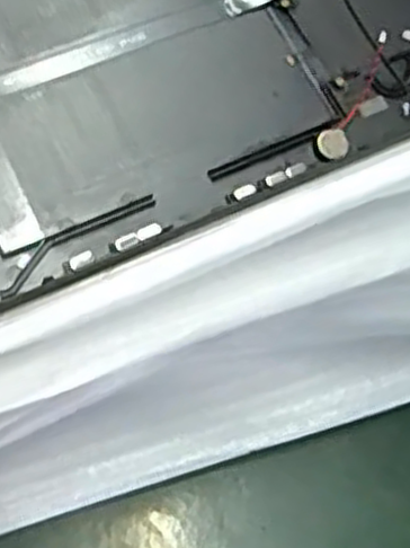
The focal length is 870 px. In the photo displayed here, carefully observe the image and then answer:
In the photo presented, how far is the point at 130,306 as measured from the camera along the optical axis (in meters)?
0.240

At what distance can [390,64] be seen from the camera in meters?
0.278

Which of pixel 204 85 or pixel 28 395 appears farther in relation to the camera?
pixel 204 85

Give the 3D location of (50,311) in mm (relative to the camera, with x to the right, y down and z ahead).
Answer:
(-41, 10, 233)

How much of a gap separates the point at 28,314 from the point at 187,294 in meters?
0.044

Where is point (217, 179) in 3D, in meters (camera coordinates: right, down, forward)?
(0.004, -0.028, 0.257)

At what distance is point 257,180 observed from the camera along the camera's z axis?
0.846 ft

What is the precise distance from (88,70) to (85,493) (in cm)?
13.3

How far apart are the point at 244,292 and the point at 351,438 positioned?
0.078 metres

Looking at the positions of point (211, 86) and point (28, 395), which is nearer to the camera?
point (28, 395)

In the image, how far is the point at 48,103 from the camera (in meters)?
0.254

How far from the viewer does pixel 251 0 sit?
27.6cm

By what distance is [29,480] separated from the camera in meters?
0.284

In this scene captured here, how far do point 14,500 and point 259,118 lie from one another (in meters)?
0.142

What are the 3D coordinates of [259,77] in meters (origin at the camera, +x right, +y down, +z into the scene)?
(0.017, -0.062, 0.270)

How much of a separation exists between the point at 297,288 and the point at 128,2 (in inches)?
4.08

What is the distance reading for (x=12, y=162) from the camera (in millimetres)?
245

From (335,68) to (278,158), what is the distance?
39mm

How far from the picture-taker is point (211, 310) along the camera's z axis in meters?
0.247

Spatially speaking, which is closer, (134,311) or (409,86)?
(134,311)

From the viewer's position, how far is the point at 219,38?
27.4cm
